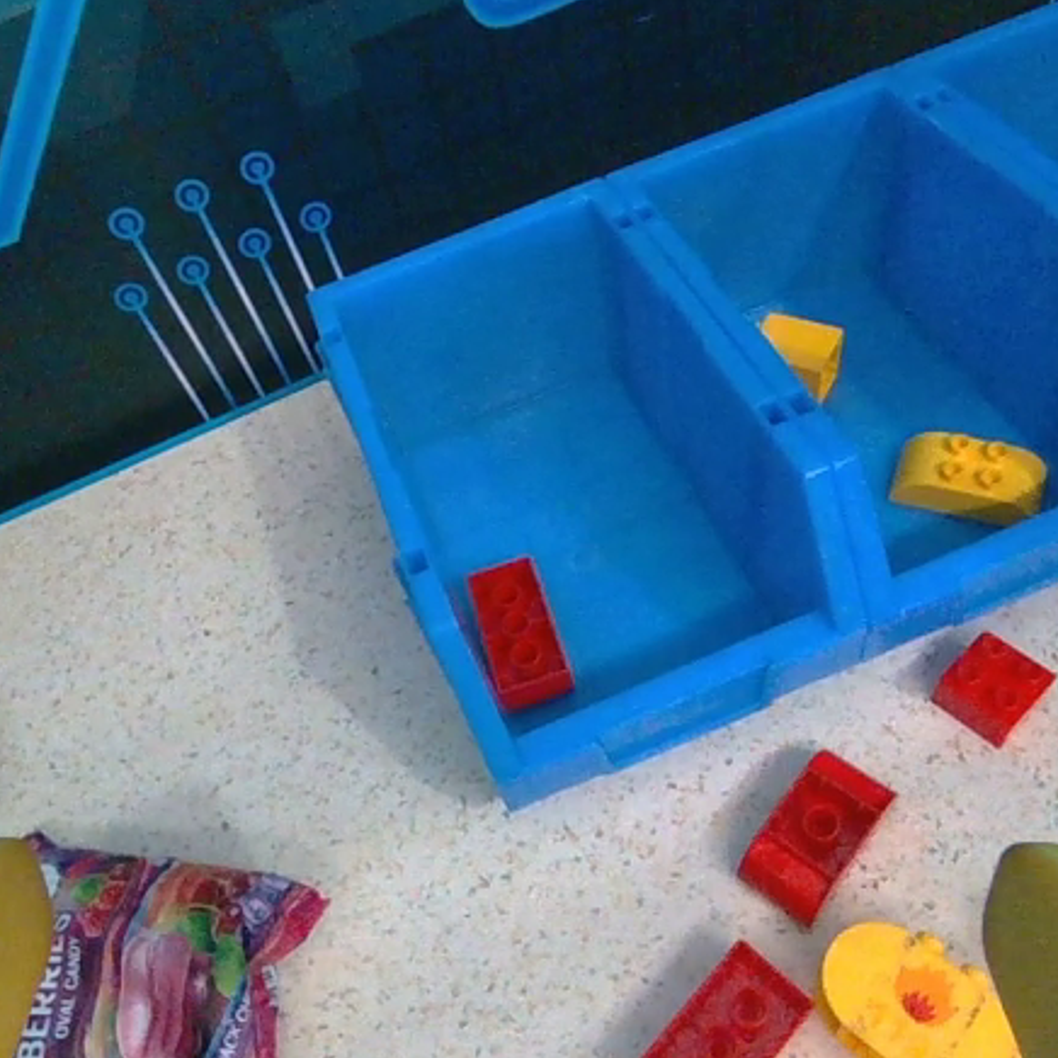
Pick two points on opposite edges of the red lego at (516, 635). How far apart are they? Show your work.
True size ≈ 6.8 cm
Opposite edges: (493, 567), (540, 705)
Size in the image = √((540 − 493)² + (705 − 567)²) = 146 px
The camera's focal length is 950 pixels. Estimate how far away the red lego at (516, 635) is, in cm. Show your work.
Distance from the camera = focal length × true size ÷ size in the image = 950 × 6.8 ÷ 146 = 44.2 cm
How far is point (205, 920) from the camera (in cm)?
35.5
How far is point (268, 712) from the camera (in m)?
0.449
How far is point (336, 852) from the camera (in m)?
0.402
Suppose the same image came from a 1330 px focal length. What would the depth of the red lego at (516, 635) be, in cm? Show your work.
Distance from the camera = focal length × true size ÷ size in the image = 1330 × 6.8 ÷ 146 = 61.9 cm
